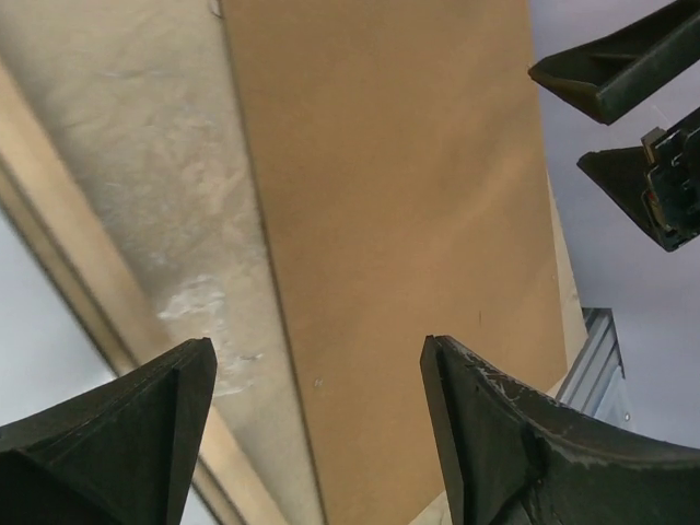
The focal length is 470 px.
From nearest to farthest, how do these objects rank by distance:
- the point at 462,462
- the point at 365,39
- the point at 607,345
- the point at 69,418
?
the point at 69,418 < the point at 462,462 < the point at 365,39 < the point at 607,345

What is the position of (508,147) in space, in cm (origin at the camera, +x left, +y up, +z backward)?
(-12.9, 9.4, -38.6)

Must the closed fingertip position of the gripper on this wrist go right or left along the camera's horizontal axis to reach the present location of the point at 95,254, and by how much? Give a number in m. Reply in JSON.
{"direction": "left", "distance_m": 0.076}

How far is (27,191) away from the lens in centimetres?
14.4

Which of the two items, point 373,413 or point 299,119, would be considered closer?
point 299,119

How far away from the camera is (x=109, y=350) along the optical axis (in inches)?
6.77

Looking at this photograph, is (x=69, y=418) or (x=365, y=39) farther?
(x=365, y=39)

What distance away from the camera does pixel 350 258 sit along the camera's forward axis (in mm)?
264

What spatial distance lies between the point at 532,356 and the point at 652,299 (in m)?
0.181

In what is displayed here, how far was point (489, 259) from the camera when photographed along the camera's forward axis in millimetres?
366

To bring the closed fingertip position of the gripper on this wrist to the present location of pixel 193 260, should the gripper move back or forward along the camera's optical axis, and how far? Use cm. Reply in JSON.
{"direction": "forward", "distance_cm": 5.3}

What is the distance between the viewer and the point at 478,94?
356 millimetres

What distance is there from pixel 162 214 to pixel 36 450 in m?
0.141

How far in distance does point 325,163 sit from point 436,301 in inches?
4.99

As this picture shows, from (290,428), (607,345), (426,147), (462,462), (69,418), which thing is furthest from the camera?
(607,345)

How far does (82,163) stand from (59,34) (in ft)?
0.150

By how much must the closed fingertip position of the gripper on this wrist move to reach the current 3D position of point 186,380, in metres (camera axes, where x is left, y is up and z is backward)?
(0.033, -0.004, 0.028)

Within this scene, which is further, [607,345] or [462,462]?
[607,345]

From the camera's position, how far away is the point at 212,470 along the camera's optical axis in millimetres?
192

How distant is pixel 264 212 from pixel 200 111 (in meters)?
0.053

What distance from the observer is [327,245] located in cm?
25.2

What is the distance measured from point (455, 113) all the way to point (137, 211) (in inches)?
9.25

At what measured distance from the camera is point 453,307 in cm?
33.2

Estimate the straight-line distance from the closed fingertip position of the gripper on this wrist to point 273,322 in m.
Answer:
0.086

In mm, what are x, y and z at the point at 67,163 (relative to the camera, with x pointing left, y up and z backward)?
(102, 36, -168)

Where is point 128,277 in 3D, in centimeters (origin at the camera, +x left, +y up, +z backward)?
(7.8, -0.5, -16.3)

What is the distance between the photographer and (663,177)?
22.1cm
